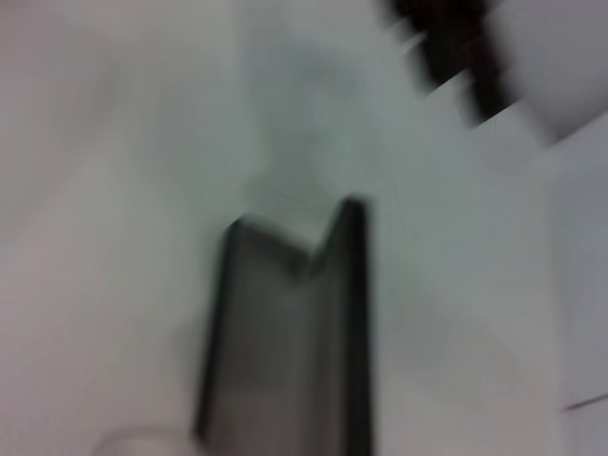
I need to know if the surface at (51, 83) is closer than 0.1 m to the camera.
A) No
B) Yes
A

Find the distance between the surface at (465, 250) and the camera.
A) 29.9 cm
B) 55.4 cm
B

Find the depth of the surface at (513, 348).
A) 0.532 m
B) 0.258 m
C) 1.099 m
A

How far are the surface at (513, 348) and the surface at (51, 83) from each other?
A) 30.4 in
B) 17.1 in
B

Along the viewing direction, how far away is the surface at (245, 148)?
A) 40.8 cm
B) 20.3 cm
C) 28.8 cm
A

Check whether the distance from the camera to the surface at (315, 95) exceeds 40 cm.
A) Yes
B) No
A

